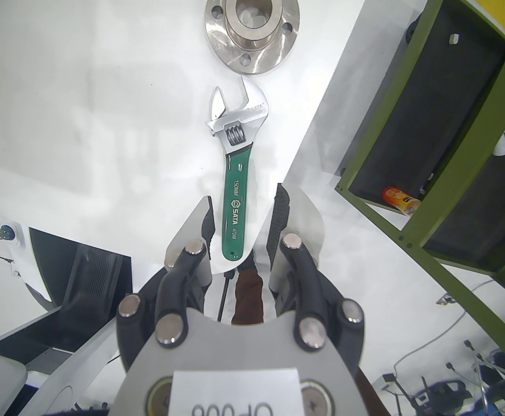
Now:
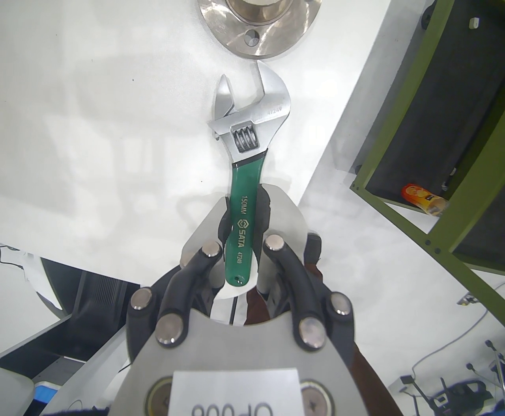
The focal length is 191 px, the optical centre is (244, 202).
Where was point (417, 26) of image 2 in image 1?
[401, 40]
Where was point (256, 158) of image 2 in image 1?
[244, 150]
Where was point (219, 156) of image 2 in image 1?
[215, 148]
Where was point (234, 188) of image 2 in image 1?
[227, 174]
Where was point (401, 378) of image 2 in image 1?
[384, 376]
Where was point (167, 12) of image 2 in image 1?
[182, 36]
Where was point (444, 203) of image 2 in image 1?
[419, 204]
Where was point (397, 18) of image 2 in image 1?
[382, 32]
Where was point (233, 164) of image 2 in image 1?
[226, 154]
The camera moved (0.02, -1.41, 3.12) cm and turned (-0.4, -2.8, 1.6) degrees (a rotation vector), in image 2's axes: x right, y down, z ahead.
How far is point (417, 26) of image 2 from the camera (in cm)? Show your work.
In image 1: (401, 40)
Lens distortion: too large to triangulate
Estimated depth ≈ 50.7 cm
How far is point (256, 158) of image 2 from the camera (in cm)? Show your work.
In image 1: (244, 150)
Lens distortion: small
With the camera's turn undone = (244, 150) rotated by (0.4, 2.8, -1.6) degrees = (252, 148)
Disparity in y = 148 - 158 = -10 px
Pixels from centre = 148 - 202 = -54 px
Depth = (focal length · move down - pixels from centre · move ahead) / disparity = (191 · (-1.41) - (-54) · 3.12) / (-10) = (-269.31 - (-168.48)) / (-10) = -100.83 / (-10) = 10.1 cm
